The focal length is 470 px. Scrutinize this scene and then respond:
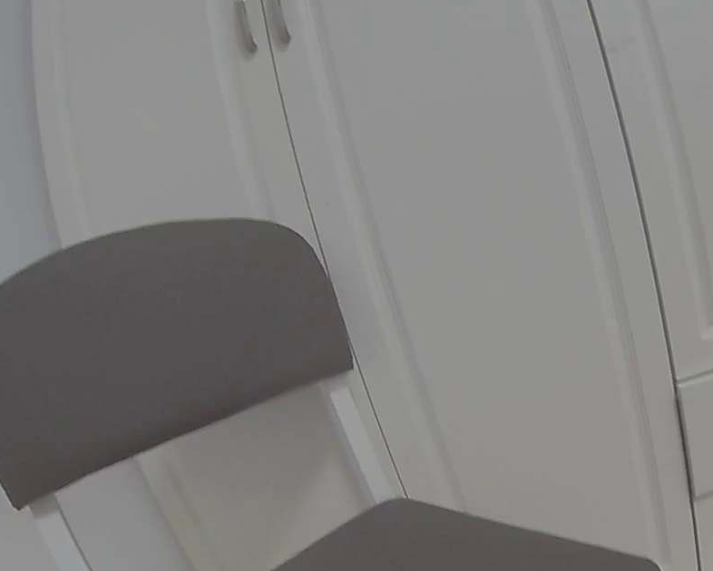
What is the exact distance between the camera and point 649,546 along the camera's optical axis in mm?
534

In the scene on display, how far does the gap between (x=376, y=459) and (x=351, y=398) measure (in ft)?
0.27

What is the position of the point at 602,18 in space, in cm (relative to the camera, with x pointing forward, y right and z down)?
(50.0, 27.6, -34.7)

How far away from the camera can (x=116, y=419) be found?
0.43 metres

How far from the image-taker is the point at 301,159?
606mm

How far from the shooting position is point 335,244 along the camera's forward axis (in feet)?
1.98

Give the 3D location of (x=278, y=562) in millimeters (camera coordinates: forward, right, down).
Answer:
(667, -142, 407)

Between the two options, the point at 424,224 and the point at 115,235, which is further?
the point at 424,224

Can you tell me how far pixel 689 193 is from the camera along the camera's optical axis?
0.49 meters

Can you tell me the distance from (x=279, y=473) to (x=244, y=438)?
2.69 inches

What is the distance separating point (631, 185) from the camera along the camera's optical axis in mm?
508

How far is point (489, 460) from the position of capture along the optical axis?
581mm

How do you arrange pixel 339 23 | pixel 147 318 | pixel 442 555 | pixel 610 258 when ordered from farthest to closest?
pixel 339 23
pixel 610 258
pixel 147 318
pixel 442 555

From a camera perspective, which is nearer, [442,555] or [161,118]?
[442,555]

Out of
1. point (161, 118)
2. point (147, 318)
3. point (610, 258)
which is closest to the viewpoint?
point (147, 318)

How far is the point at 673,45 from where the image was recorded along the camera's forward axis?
0.48m

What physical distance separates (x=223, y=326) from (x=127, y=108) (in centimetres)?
37.9

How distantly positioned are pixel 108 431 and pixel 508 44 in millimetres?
590

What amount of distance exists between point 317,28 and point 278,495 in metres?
0.61

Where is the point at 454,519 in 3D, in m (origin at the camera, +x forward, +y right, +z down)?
(0.424, 0.085, 0.229)

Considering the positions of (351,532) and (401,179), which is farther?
(401,179)

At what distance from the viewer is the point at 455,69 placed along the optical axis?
551 millimetres

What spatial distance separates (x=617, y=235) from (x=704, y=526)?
467 millimetres
